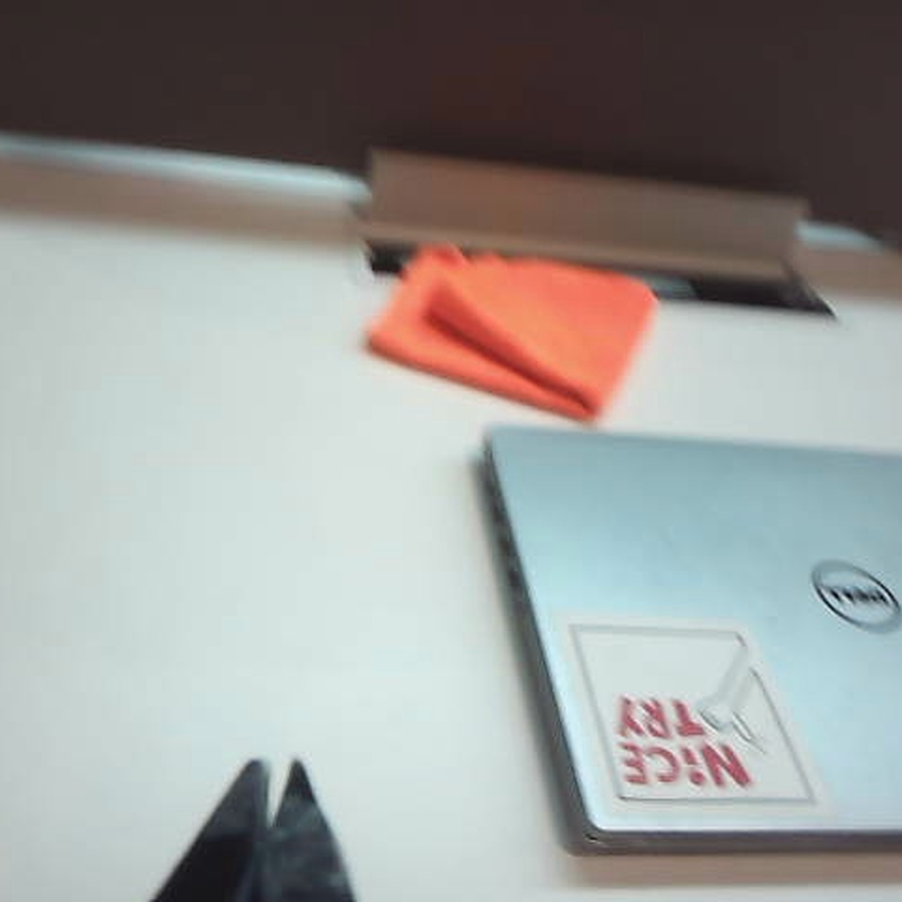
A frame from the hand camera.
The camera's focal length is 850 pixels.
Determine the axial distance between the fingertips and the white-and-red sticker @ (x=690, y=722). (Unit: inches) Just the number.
7.1
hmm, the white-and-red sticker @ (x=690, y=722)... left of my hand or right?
right
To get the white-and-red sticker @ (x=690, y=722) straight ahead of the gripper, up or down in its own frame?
down
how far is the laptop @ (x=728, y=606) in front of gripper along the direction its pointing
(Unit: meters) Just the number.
0.243
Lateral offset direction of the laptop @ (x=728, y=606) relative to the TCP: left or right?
right
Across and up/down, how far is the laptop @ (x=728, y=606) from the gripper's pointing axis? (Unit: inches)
right 6.9 / down 6.7
